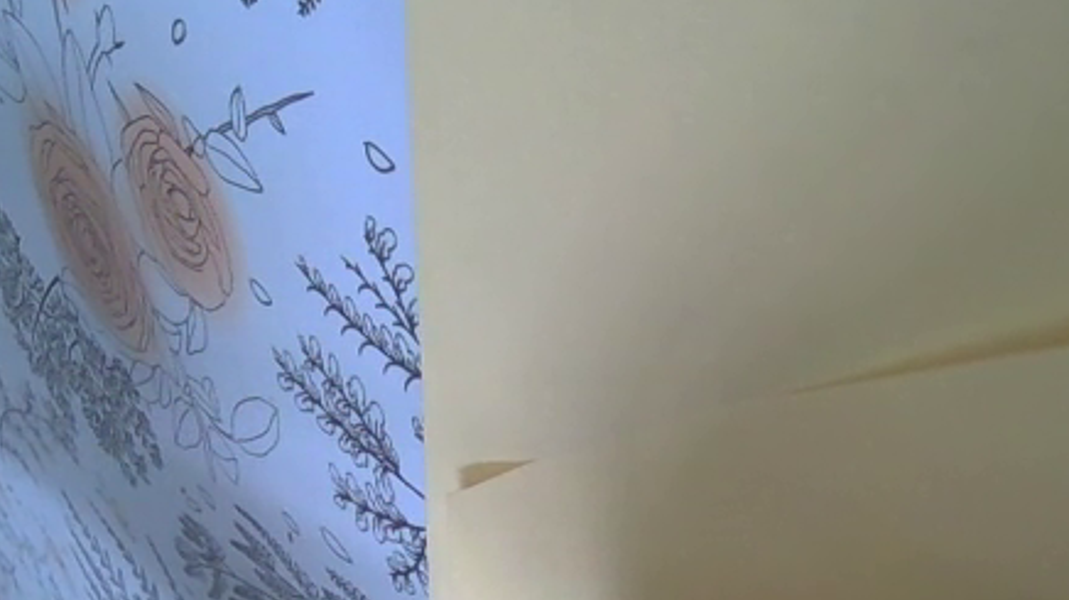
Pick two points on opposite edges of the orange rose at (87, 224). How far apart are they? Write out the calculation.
Physical span: about 3.8 cm
Edge pixels: (46, 122), (138, 351)
Apparent span = sqrt((138 - 46)^2 + (351 - 122)^2) = 247 px
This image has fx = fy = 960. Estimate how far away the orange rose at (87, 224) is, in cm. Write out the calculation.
Distance from the camera = focal length * physical span / apparent span = 960 * 3.8 / 247 = 14.8 cm
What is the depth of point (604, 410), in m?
0.08
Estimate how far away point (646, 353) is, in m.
0.07
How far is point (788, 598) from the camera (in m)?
0.07
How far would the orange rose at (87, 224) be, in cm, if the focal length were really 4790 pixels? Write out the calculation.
Distance from the camera = focal length * physical span / apparent span = 4790 * 3.8 / 247 = 73.7 cm
